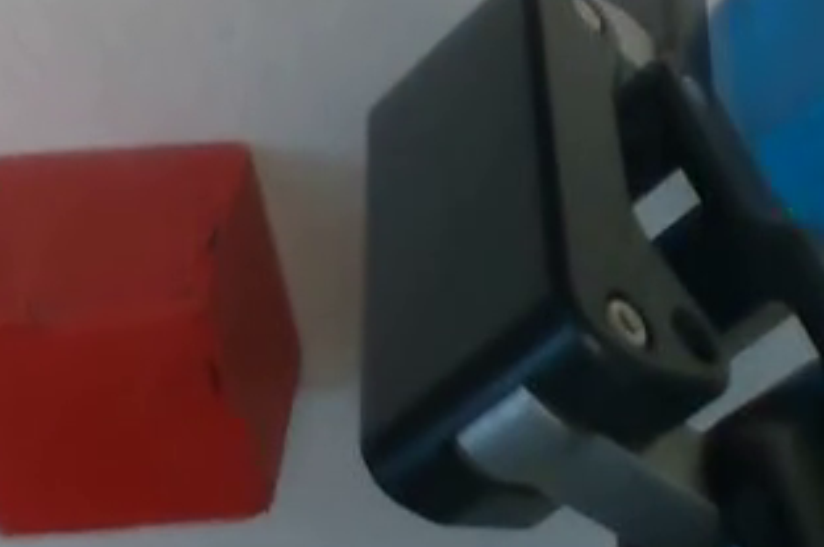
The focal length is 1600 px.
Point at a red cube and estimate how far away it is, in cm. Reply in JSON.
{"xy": [98, 322], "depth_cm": 25.8}
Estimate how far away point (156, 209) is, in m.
0.279
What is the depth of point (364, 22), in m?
0.280
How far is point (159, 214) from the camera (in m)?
0.277
